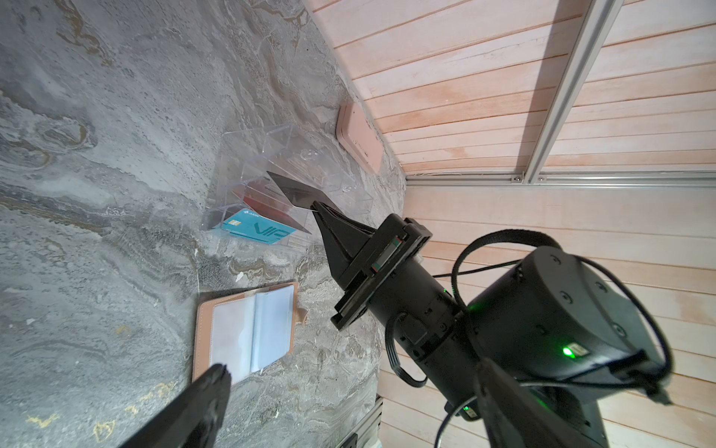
Work out how far the gripper fingertips are from the blue card. Give it in meters. Round it. Return JSON.
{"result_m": 0.22}
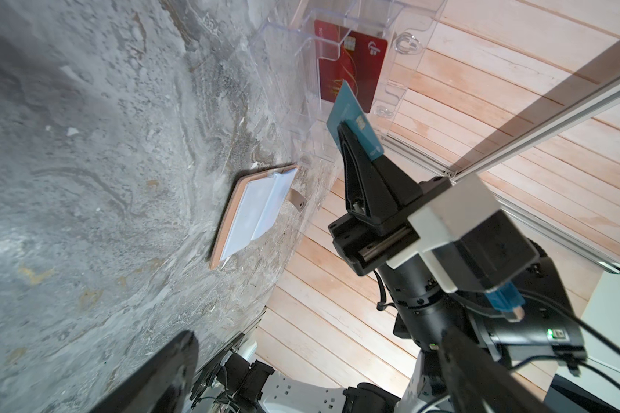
Work out how far the gripper fingertips are from the teal card near (353, 119). Give it in meters. Round it. Return JSON.
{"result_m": 0.15}
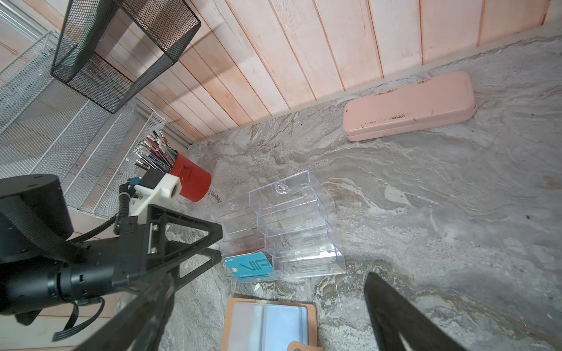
Work out how far the gripper fingertips are from the teal card. Give it in meters. Round it. Return JSON.
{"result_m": 0.25}
